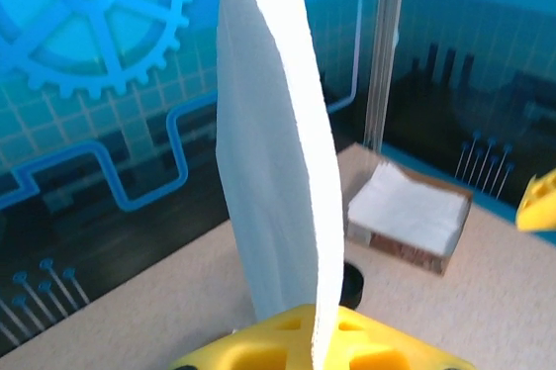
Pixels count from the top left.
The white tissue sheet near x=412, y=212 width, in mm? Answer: 217 mm
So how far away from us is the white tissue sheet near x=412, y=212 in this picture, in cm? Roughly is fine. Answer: 82 cm
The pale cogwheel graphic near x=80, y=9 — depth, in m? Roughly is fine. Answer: 0.48 m
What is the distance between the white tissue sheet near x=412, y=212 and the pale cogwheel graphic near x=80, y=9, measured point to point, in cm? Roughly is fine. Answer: 67 cm
